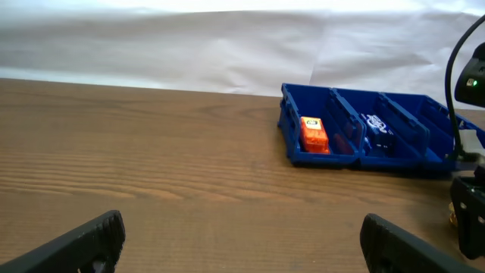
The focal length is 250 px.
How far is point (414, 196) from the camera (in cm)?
35.8
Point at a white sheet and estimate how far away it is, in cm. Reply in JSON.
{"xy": [213, 45], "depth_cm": 56.2}
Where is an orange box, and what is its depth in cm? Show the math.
Location: (314, 133)
Endpoints: (301, 135), (326, 135)
Size in pixels = 326 − 301 = 25 px
Actual size ≈ 4.1 cm
Distance from the camera = focal length × actual size ÷ size in pixels = 250 × 4.1 ÷ 25 = 41.0 cm
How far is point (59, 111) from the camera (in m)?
0.48
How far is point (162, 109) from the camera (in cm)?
52.5
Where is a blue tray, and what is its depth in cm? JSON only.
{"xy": [428, 133], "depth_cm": 36.3}
